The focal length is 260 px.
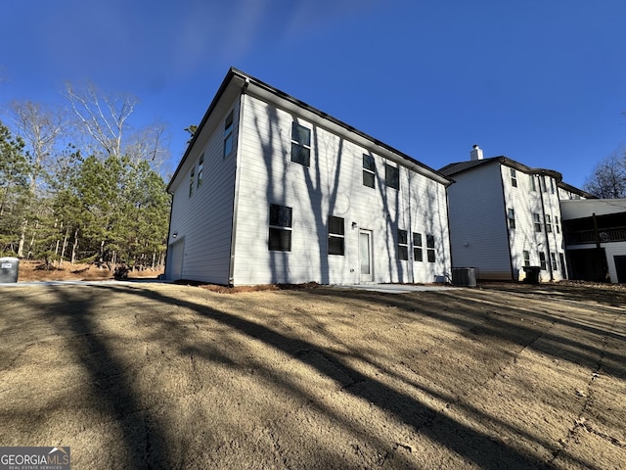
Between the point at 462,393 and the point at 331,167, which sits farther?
the point at 331,167

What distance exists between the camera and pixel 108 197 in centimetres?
1808

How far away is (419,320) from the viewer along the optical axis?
4113 mm

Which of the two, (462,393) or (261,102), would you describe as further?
(261,102)

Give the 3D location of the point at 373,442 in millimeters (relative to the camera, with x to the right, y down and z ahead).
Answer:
(362, 1245, 1593)

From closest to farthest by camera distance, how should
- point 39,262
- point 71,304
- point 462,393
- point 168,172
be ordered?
1. point 462,393
2. point 71,304
3. point 39,262
4. point 168,172

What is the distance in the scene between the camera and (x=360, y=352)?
2852mm

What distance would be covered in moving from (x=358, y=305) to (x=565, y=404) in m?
2.81

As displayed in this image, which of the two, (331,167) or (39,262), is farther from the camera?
(39,262)

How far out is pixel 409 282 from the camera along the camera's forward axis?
1091 centimetres

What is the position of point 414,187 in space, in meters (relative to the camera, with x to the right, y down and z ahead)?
(4.76, -2.23, 12.43)

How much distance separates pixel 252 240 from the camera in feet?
23.0

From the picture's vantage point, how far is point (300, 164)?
8.36 meters

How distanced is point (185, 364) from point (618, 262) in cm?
3052

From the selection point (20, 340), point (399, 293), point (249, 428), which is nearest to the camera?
point (249, 428)

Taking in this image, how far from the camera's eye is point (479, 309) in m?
5.11

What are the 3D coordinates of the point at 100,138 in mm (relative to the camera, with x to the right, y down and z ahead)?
(-17636, -7987, 21938)

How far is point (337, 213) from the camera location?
29.5ft

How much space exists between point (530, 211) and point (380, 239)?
1682cm

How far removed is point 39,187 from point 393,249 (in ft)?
85.9

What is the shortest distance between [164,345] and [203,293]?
3067 millimetres

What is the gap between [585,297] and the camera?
8.89 metres

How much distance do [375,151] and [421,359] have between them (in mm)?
9490
